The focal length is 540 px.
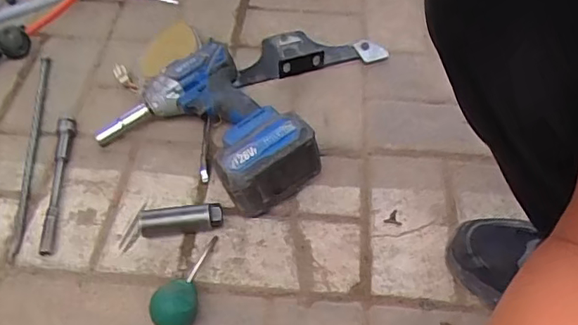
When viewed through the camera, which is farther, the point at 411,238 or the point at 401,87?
the point at 401,87

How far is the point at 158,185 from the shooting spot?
25.50 inches

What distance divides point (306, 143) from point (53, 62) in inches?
16.15

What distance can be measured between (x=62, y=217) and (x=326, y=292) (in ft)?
1.03

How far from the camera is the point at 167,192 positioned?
2.097ft

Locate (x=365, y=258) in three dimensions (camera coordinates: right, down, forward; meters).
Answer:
(0.084, 0.105, 0.587)

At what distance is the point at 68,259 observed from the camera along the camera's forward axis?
58.6cm

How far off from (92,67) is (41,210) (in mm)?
235

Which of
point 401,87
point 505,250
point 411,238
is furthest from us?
point 401,87

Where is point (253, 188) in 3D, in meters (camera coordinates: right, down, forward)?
(-0.038, 0.028, 0.575)

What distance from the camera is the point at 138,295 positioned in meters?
0.56

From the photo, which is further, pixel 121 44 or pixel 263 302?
pixel 121 44

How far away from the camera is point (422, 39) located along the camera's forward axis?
0.79 m

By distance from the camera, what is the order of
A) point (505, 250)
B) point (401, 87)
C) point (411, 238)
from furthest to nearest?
1. point (401, 87)
2. point (411, 238)
3. point (505, 250)

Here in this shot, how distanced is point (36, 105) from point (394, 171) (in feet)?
1.54

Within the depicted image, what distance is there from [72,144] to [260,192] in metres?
0.27

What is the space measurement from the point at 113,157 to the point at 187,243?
0.16 meters

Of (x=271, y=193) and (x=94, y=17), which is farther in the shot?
(x=94, y=17)

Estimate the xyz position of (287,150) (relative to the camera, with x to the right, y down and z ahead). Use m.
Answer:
(-0.002, -0.012, 0.572)

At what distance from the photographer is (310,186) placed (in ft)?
2.08

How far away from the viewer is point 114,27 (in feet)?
2.60

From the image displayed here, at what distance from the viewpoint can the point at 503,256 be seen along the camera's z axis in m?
0.53

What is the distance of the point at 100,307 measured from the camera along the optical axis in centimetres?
55.4
